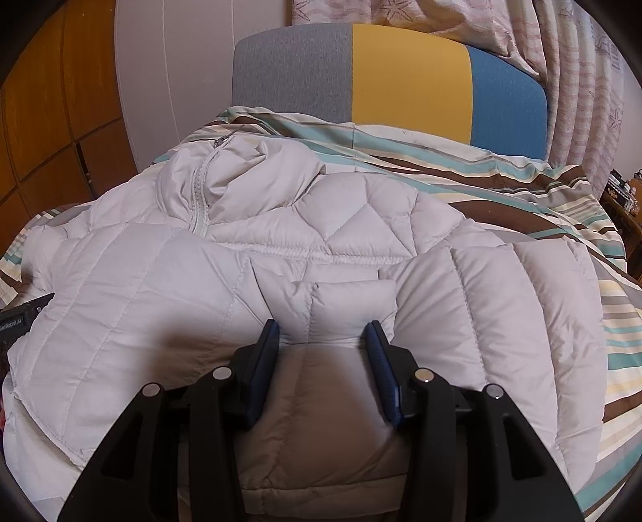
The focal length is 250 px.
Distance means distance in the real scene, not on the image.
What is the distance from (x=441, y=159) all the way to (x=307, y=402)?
0.698m

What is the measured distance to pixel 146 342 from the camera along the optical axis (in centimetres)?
8.9

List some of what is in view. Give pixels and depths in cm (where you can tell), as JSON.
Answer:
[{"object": "jacket", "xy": [161, 281], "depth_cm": 10.7}, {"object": "patterned curtain", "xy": [581, 80]}]

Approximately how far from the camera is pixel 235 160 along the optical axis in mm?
165

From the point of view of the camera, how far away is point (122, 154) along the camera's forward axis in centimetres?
99.5

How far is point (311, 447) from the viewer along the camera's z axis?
0.076 metres

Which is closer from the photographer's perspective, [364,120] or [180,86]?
[364,120]

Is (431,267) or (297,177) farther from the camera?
(297,177)

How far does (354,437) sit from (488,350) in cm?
6.8

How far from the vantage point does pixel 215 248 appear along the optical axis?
128 mm

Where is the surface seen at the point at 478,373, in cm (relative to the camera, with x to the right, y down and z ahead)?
(6.7, 4.4, 8.2)

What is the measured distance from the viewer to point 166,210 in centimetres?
16.9

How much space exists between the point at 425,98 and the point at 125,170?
61.95 inches

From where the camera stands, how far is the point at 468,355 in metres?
0.089

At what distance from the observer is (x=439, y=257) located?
0.129 m

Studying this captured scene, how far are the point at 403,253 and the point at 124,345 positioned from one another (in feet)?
0.518

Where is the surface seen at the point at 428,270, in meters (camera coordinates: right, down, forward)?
(0.058, 0.000, 0.125)

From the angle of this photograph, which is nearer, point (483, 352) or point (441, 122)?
point (483, 352)
